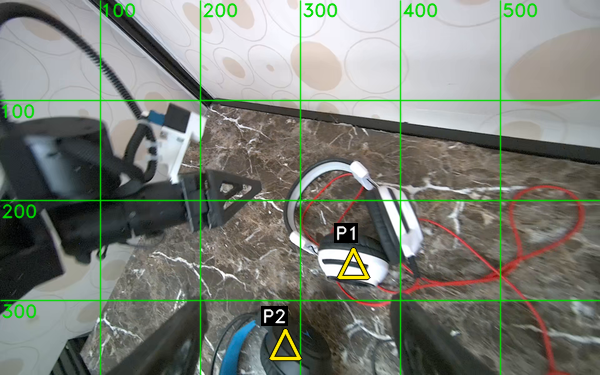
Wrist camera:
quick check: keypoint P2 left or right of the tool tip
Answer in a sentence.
The answer is left.
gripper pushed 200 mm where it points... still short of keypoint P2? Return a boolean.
False
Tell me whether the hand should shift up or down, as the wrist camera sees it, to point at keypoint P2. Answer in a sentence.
Nudge it down.
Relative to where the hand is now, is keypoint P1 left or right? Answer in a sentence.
It's right for keypoint P1.
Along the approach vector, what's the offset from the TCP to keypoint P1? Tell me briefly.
134 mm ahead.
